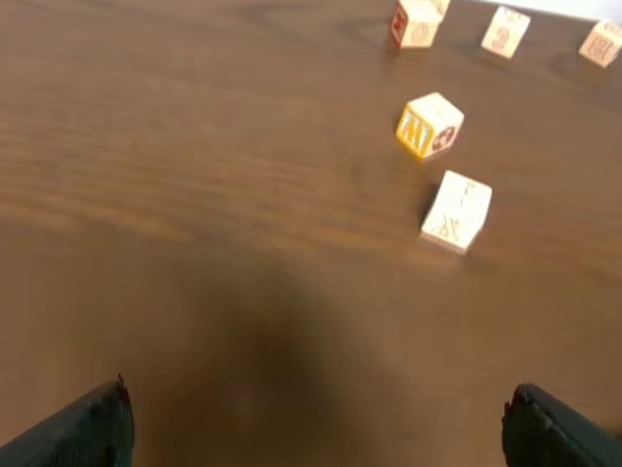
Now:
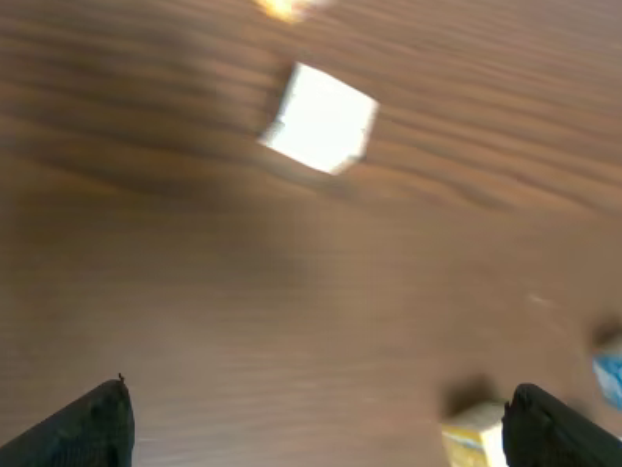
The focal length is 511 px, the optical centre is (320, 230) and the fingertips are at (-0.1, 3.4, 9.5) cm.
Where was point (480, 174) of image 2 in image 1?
[604, 260]
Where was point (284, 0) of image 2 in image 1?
[427, 145]
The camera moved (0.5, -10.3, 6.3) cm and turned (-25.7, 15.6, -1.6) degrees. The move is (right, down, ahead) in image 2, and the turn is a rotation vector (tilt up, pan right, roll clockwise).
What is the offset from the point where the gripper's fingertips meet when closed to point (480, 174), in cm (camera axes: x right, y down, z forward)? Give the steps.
In image 1: (604, 260)
Lens distortion: small
Corrected for the turn = (604, 260) rotated by (25.7, -15.6, 1.6) degrees = (456, 34)
Parallax in y = 34 − 174 = -140 px
Pixels from centre = 34 − 230 = -196 px
Depth = (focal length × move down − pixels from centre × move ahead) ÷ parallax = (511 × (-10.3) − (-196) × 6.3) ÷ (-140) = (-5263.3 − (-1234.8)) ÷ (-140) = -4028.5 ÷ (-140) = 28.8 cm
Right of the camera = (x − centre x) × depth ÷ focal length = (480 − 320) × 28.8 ÷ 511 = 9.0 cm
Down from the camera = (y − centre y) × depth ÷ focal length = (174 − 230) × 28.8 ÷ 511 = -3.2 cm
From the fingertips = (right, down, depth) − fingertips = (9.0, -3.2, 28.8) − (-0.1, 3.4, 9.5) = (9.1, -6.6, 19.3) cm
Between the fingers? no
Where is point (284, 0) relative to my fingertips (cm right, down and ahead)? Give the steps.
In image 1: (427, 145)
Lens distortion: small
Corrected for the turn = (427, 145) rotated by (25.7, -15.6, 1.6) degrees = (297, -124)
Parallax in y = -124 − 0 = -124 px
Pixels from centre = -124 − 230 = -354 px
Depth = (focal length × move down − pixels from centre × move ahead) ÷ parallax = (511 × (-10.3) − (-354) × 6.3) ÷ (-124) = (-5263.3 − (-2230.2)) ÷ (-124) = -3033.1 ÷ (-124) = 24.5 cm
Right of the camera = (x − centre x) × depth ÷ focal length = (284 − 320) × 24.5 ÷ 511 = -1.7 cm
Down from the camera = (y − centre y) × depth ÷ focal length = (0 − 230) × 24.5 ÷ 511 = -11.0 cm
From the fingertips = (right, down, depth) − fingertips = (-1.7, -11.0, 24.5) − (-0.1, 3.4, 9.5) = (-1.6, -14.4, 15.0) cm
Between the fingers? no
